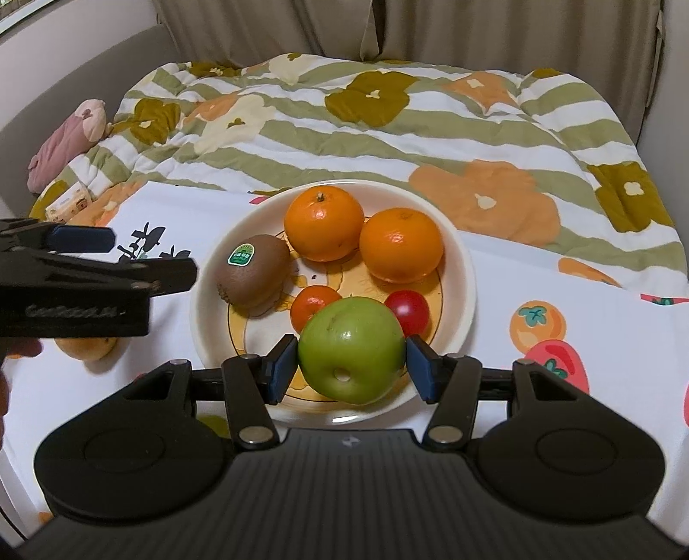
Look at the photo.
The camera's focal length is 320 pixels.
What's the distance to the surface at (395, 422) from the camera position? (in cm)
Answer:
Depth: 18.4 centimetres.
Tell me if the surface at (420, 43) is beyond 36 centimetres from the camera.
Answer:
yes
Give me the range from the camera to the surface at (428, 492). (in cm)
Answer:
Roughly 4.3 centimetres.
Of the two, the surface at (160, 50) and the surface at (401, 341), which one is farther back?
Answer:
The surface at (160, 50) is more distant.
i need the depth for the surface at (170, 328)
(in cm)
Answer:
Roughly 24.6 centimetres from the viewpoint.
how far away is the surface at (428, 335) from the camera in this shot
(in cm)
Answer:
Roughly 20.5 centimetres from the viewpoint.
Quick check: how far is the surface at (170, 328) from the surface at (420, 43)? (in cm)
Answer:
They're about 119.0 centimetres apart.
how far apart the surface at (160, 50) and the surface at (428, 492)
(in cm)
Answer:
That's roughly 177.7 centimetres.
